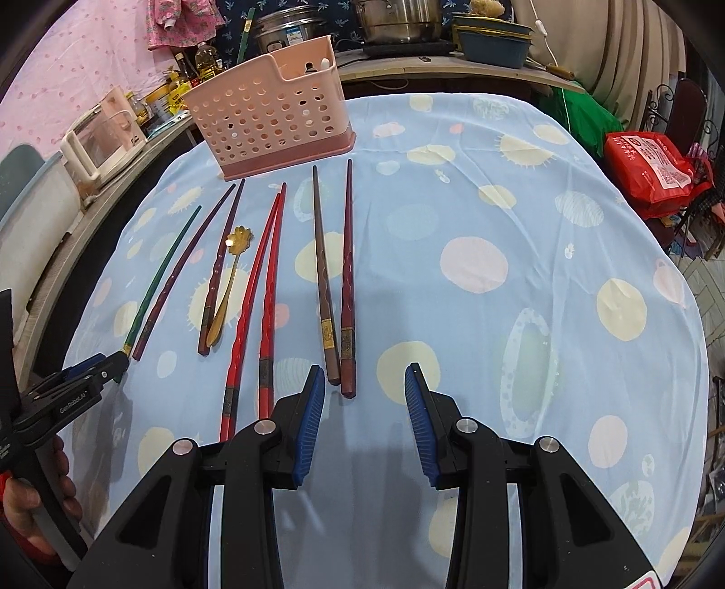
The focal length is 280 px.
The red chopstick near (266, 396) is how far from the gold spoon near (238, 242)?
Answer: 5.8 inches
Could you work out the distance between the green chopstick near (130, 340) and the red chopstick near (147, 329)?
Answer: 1.1 inches
